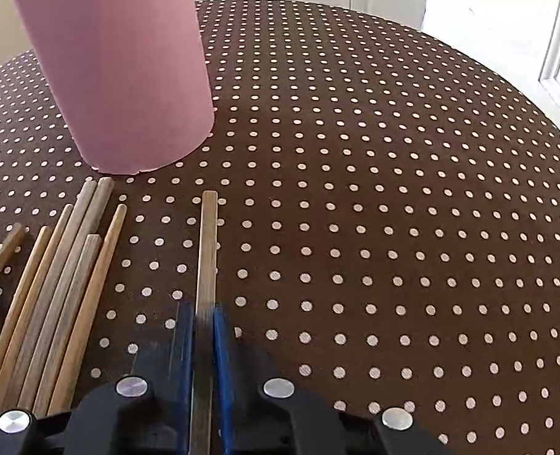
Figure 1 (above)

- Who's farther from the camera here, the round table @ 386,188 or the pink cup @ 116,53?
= round table
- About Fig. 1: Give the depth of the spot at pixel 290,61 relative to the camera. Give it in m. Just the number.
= 0.247
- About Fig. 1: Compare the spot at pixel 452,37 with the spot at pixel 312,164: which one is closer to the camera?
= spot at pixel 312,164
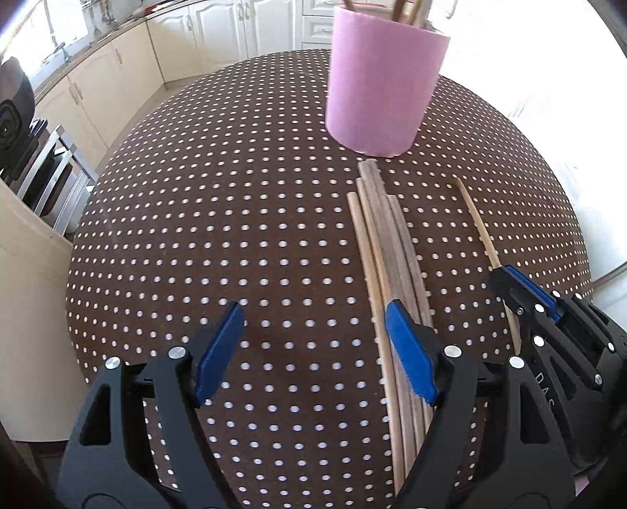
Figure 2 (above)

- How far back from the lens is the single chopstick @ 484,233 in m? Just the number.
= 0.152
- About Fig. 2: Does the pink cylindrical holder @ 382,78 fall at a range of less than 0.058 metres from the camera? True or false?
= false
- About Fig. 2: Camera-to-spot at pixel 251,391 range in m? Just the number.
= 0.114
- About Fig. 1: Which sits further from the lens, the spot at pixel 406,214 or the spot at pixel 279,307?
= spot at pixel 406,214
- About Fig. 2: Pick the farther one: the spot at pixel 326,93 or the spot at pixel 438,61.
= spot at pixel 326,93
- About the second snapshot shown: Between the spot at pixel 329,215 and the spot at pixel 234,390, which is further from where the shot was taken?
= spot at pixel 329,215
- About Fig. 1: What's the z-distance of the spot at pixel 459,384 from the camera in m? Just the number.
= 0.118
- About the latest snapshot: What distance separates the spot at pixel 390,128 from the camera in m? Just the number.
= 0.152
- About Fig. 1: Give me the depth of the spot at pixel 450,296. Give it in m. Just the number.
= 0.139
